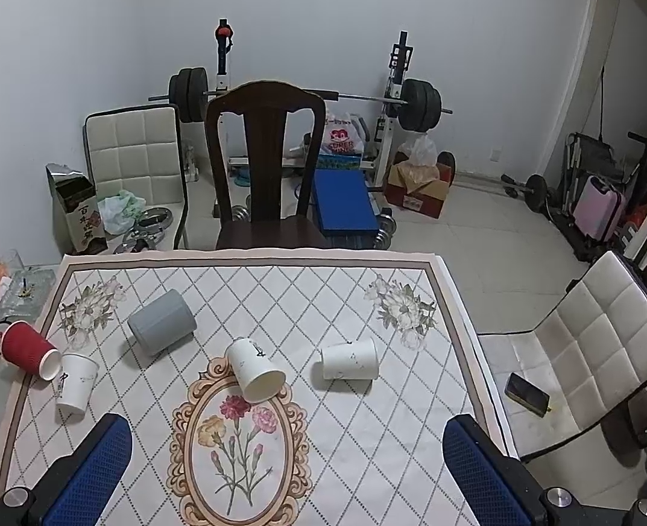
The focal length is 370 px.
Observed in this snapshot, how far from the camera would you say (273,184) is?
1.349 metres

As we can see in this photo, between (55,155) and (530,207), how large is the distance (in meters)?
3.103

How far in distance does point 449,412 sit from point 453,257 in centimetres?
160.3

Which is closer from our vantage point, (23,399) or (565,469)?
(23,399)

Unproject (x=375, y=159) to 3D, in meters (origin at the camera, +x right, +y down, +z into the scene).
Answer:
(0.348, -0.678, 2.355)

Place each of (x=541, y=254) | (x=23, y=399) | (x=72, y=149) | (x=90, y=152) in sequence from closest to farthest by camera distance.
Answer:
1. (x=23, y=399)
2. (x=72, y=149)
3. (x=90, y=152)
4. (x=541, y=254)

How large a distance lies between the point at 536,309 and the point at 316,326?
1.685 meters

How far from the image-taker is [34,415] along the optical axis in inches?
17.92

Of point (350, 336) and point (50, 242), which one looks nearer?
point (350, 336)

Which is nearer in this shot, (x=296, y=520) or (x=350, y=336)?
(x=296, y=520)

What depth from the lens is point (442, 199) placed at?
7.344 feet

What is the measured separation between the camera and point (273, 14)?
177.6 cm

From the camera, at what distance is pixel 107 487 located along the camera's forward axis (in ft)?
0.257

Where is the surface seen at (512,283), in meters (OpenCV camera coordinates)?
(1.103, 0.091, 1.970)

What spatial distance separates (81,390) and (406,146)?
7.059ft

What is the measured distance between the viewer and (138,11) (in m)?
1.535

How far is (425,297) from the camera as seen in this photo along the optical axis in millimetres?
770

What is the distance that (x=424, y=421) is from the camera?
0.559 meters

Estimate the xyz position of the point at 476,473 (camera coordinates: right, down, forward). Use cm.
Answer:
(4.5, 5.7, 8.5)

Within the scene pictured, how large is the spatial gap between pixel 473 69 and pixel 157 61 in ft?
6.533

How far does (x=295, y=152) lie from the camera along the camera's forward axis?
7.398 feet

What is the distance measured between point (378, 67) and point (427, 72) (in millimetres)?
327

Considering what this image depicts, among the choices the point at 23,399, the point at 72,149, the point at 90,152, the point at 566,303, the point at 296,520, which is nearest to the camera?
the point at 296,520
